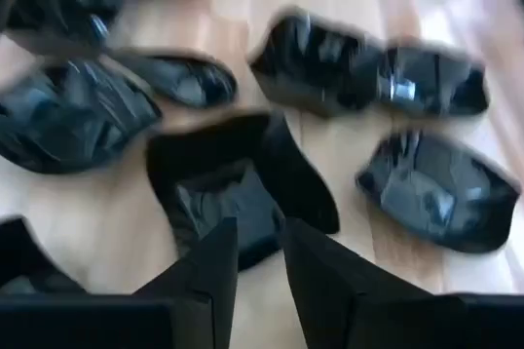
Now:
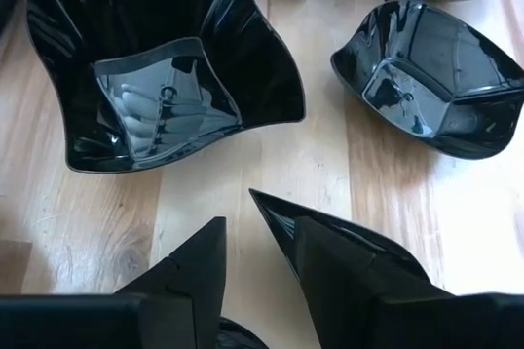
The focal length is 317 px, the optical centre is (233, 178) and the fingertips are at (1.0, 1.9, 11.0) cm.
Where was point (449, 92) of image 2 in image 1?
[452, 198]
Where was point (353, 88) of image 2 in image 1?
[373, 199]
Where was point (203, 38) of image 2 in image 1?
[254, 159]
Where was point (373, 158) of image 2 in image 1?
[394, 251]
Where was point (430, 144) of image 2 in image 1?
[440, 240]
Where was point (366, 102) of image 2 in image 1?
[385, 209]
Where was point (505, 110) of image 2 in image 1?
[499, 211]
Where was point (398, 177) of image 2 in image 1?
[417, 267]
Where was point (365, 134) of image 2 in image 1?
[386, 231]
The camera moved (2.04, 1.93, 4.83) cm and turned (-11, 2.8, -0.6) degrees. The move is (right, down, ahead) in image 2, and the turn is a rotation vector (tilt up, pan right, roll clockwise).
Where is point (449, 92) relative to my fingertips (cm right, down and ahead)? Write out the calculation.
In image 1: (452, 198)
Lens distortion: small
With the camera's turn undone = (452, 198) rotated by (11, -2.8, 0.6) degrees = (431, 139)
Parallax in y = 139 - 92 = 47 px
Pixels from centre = 139 - 178 = -39 px
Depth = (focal length × move down - pixels from centre × move ahead) / parallax = (317 × 1.93 - (-39) × 4.83) / 47 = (611.81 - (-188.37)) / 47 = 800.18 / 47 = 17.0 cm
Right of the camera ≈ 11.8 cm
Down from the camera ≈ -4.7 cm
From the fingertips = (right, down, depth) - fingertips = (11.8, -4.7, 17.0) - (1.0, 1.9, 11.0) = (10.8, -6.6, 6.0) cm
Between the fingers? no
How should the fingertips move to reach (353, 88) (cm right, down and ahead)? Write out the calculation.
In image 1: (373, 199)
Lens distortion: small
With the camera's turn undone = (373, 199) rotated by (11, -2.8, 0.6) degrees = (356, 139)
Parallax in y = 139 - 88 = 51 px
Pixels from centre = 139 - 178 = -39 px
Depth = (focal length × move down - pixels from centre × move ahead) / parallax = (317 × 1.93 - (-39) × 4.83) / 51 = (611.81 - (-188.37)) / 51 = 800.18 / 51 = 15.7 cm
Right of the camera = (x - centre x) × depth / focal length = (353 - 233) × 15.7 / 317 = 5.9 cm
Down from the camera = (y - centre y) × depth / focal length = (88 - 178) × 15.7 / 317 = -4.5 cm
From the fingertips = (right, down, depth) - fingertips = (5.9, -4.5, 15.7) - (1.0, 1.9, 11.0) = (4.9, -6.4, 4.7) cm
Between the fingers? no
